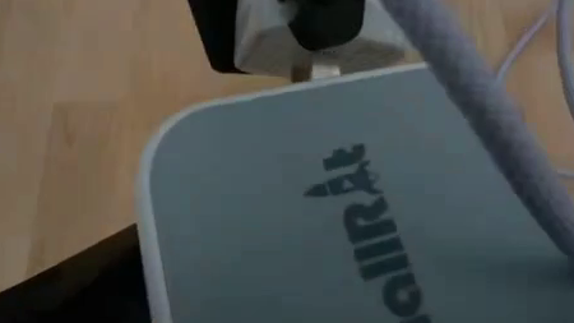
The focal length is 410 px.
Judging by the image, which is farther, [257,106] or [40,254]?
[40,254]

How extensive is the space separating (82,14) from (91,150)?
3.71 inches

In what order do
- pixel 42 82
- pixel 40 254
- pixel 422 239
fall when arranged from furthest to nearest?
pixel 42 82 → pixel 40 254 → pixel 422 239

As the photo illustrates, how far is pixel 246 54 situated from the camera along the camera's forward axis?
0.095m

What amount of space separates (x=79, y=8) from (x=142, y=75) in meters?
0.069

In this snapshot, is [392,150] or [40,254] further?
[40,254]

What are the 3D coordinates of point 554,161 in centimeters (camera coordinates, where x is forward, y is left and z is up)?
(21.5, -13.6, 0.0)

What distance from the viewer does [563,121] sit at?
222 millimetres

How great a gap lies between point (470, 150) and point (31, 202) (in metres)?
0.223

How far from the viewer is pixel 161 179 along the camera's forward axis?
6.3cm

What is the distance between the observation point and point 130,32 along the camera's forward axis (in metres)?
0.247

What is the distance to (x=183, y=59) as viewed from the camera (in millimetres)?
240

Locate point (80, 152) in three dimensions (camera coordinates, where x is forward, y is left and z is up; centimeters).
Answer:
(22.2, 11.5, 0.5)

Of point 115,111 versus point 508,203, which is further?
point 115,111

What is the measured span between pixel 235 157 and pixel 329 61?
3.8 centimetres

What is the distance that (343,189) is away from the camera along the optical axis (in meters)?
0.063

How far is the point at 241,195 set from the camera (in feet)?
0.206

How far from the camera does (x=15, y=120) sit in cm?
22.9

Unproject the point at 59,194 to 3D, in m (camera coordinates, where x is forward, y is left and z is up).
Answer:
(0.214, 0.123, -0.018)

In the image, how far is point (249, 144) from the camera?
0.066m

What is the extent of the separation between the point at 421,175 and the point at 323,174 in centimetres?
1.5

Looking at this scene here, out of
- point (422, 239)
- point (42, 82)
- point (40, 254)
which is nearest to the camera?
point (422, 239)

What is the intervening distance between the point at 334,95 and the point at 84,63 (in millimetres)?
220
